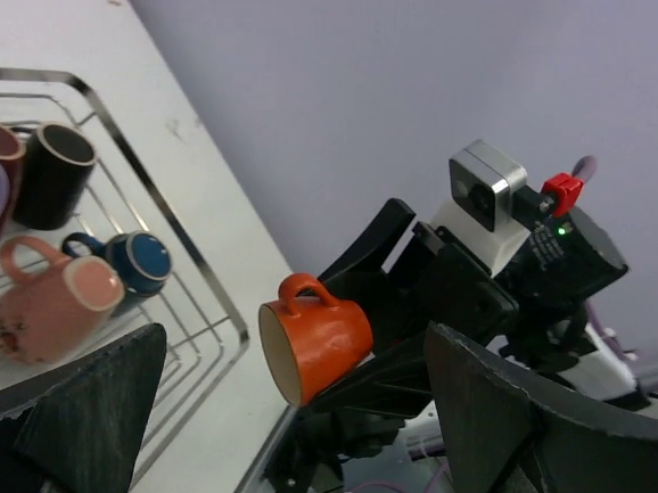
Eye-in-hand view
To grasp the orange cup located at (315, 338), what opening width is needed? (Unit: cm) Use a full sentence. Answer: The orange cup located at (315, 338) measures 6.2 centimeters across.
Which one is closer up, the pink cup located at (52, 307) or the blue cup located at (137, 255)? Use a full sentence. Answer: In the comparison between the pink cup located at (52, 307) and the blue cup located at (137, 255), the closer to the camera is the pink cup.
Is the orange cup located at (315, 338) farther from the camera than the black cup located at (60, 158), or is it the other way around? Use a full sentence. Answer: Of the orange cup located at (315, 338) and the black cup located at (60, 158), the more remote from the camera is the black cup.
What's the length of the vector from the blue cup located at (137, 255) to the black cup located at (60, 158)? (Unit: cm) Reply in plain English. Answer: Straight-line distance, the blue cup located at (137, 255) to the black cup located at (60, 158): 9.6 centimeters.
